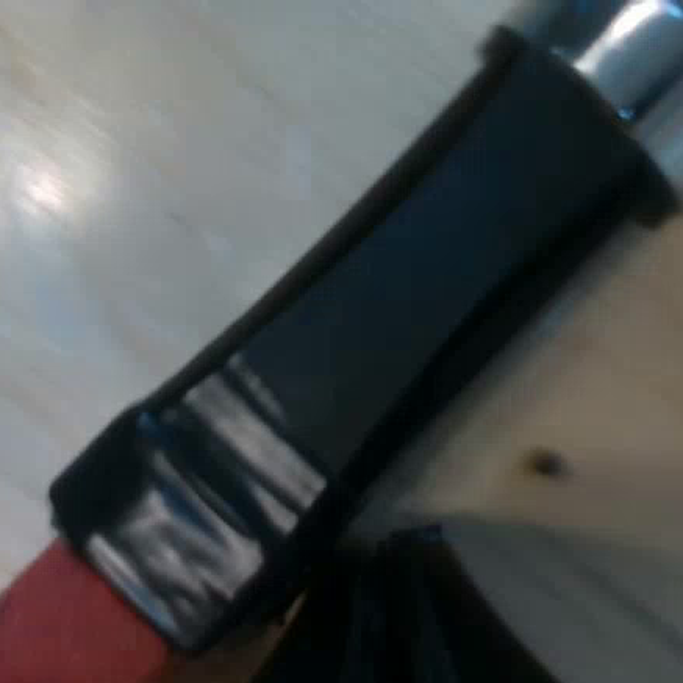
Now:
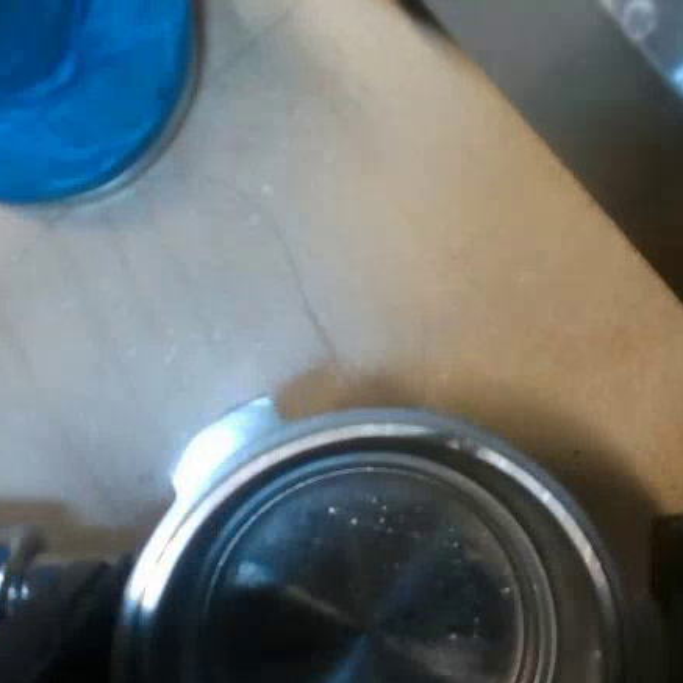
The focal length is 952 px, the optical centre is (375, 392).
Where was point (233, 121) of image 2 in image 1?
out of view
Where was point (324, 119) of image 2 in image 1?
out of view
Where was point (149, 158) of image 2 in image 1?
out of view
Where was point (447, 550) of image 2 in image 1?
out of view
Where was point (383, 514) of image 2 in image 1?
out of view
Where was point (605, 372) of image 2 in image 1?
out of view
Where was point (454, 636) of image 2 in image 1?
out of view
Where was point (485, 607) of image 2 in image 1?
out of view
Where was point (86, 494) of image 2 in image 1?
out of view
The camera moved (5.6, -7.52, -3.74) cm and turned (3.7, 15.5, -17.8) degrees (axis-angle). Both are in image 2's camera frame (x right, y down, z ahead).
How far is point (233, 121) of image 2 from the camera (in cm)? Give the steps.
Same point in image 1: out of view, so can't triangulate
Depth by eye ~ 14.8 cm
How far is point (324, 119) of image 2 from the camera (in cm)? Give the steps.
Same point in image 1: out of view, so can't triangulate
Depth by eye ~ 14.8 cm
